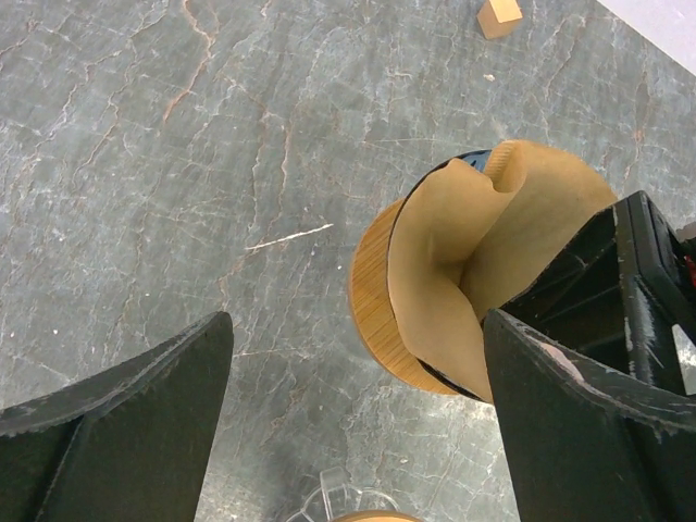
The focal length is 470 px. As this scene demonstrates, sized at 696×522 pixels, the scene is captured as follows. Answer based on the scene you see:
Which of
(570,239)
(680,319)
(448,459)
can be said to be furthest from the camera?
(448,459)

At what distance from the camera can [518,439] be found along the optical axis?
114 millimetres

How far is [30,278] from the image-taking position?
12.84 inches

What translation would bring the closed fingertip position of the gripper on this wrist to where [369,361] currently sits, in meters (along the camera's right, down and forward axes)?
(0.014, 0.057, 0.208)

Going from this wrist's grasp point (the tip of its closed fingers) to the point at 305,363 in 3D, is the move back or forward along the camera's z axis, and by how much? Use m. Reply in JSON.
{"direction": "forward", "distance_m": 0.199}

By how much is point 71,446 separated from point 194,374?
0.157 ft

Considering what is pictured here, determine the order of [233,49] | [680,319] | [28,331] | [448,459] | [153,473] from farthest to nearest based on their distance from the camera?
[233,49] → [448,459] → [28,331] → [680,319] → [153,473]

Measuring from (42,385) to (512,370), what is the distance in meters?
0.320

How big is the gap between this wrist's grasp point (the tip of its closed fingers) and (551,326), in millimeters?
74

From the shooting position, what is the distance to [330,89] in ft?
1.275

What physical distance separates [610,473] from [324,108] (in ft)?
1.167

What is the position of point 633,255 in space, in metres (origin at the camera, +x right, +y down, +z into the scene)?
(0.084, -0.002, 0.136)

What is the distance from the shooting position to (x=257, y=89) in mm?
377

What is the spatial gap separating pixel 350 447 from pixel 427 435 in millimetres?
60

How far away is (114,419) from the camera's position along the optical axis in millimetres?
79

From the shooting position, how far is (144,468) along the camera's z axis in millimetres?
89

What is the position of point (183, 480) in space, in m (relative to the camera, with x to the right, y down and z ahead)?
(-0.038, 0.050, 0.108)

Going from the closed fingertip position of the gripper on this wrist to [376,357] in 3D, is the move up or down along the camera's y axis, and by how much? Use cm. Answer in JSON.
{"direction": "down", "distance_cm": 2.5}

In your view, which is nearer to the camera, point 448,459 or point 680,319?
point 680,319

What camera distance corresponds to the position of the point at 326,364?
1.153ft

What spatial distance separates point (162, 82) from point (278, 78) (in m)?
0.089

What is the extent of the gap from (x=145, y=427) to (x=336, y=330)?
0.885ft

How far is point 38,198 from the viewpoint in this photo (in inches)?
13.21

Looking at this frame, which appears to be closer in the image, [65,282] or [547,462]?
[547,462]

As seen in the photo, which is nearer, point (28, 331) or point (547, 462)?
point (547, 462)

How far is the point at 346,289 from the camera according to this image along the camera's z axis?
36.3cm

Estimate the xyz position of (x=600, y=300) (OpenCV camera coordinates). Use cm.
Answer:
(8.6, 1.3, 15.6)
